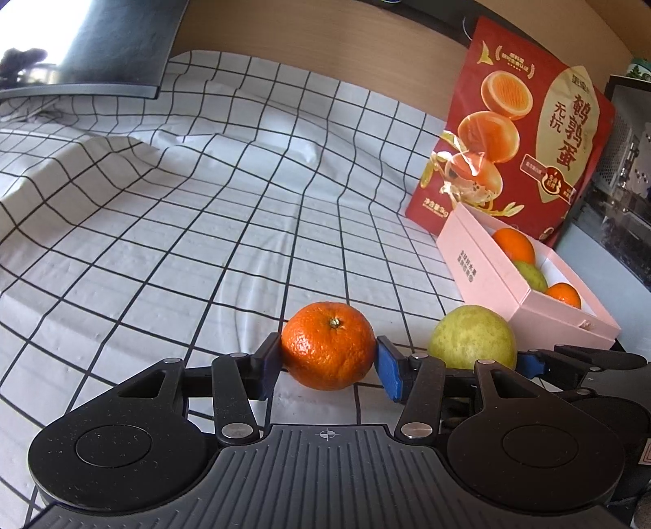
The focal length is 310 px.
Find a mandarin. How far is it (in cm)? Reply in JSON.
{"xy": [326, 340], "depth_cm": 12.8}
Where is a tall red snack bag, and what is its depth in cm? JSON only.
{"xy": [529, 123], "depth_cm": 31.5}
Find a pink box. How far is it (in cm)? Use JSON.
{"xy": [541, 322], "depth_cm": 21.1}
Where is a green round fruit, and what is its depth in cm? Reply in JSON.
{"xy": [471, 333], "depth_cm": 15.6}
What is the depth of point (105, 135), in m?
0.334
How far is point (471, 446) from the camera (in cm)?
5.1
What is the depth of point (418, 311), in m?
0.250
